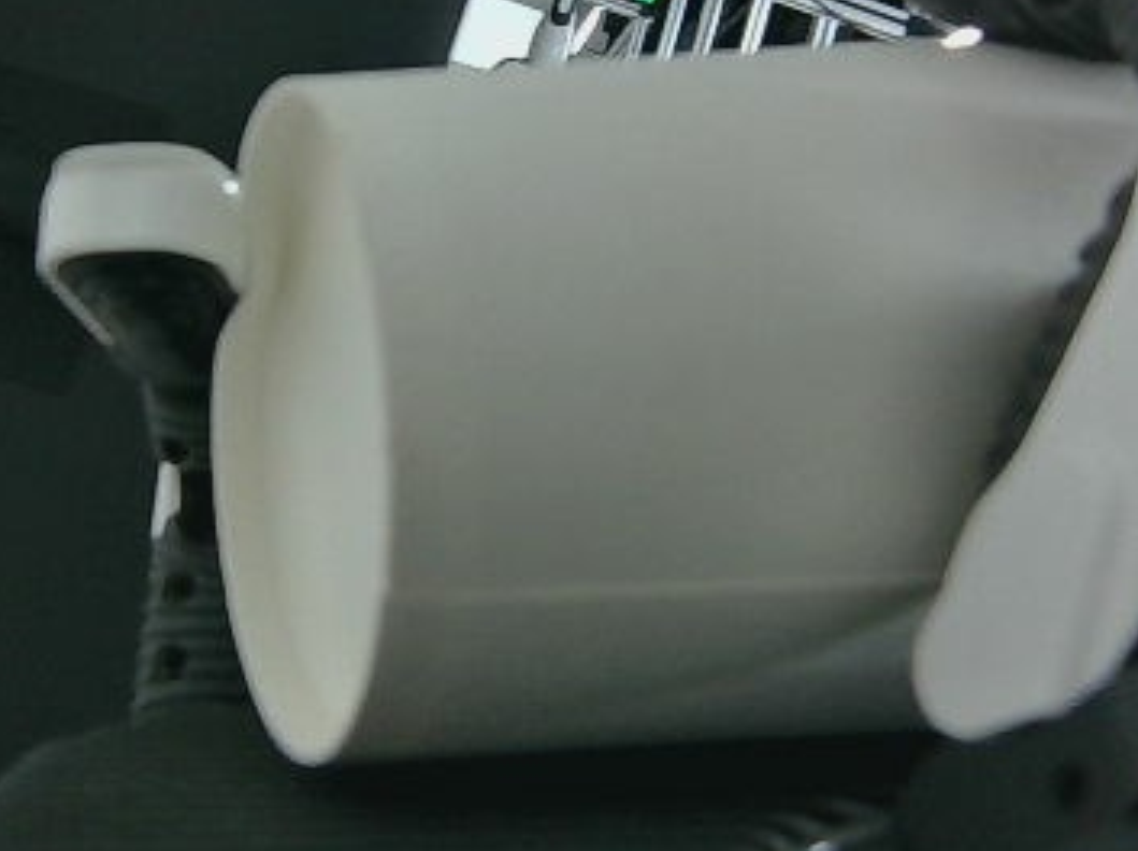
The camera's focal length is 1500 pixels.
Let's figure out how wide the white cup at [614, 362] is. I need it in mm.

71 millimeters

